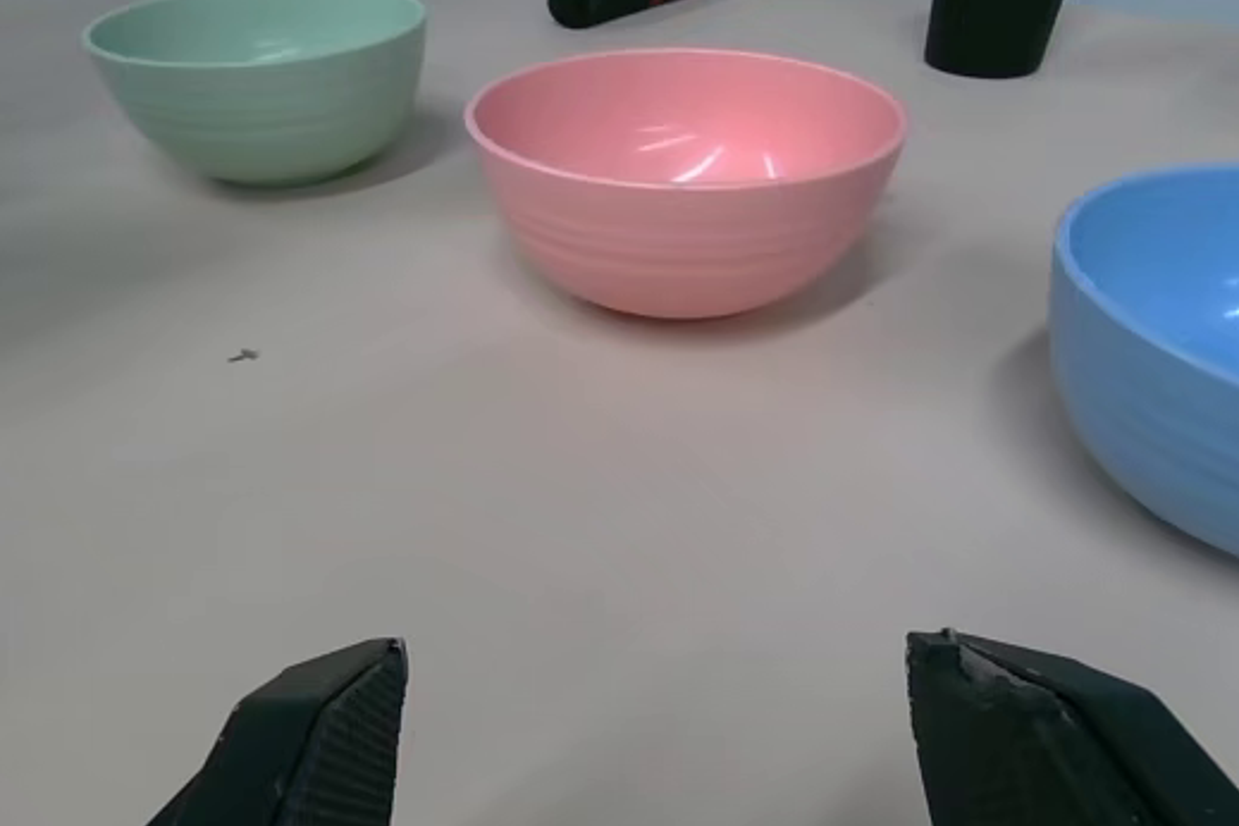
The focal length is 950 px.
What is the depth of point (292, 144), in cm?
35.2
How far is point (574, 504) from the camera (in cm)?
23.0
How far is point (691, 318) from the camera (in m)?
0.280
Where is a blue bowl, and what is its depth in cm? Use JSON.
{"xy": [1233, 404], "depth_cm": 17.0}
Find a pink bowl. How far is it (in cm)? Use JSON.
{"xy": [707, 142], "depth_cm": 33.6}
